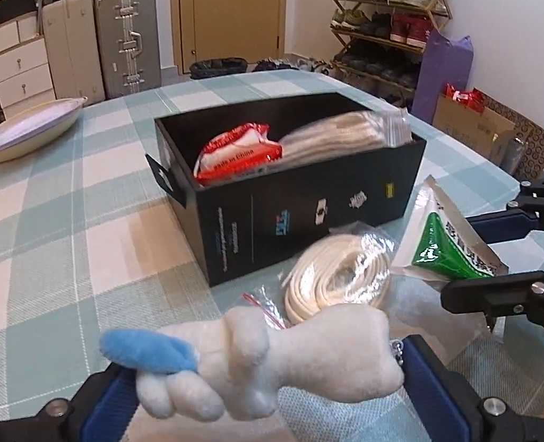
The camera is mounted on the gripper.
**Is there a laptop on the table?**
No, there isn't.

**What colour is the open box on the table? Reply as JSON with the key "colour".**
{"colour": "black"}

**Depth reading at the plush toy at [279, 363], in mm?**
95 millimeters

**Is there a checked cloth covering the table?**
Yes, the table is covered with a checked cloth.

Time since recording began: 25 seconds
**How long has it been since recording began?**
It has been 25 seconds since recording began.

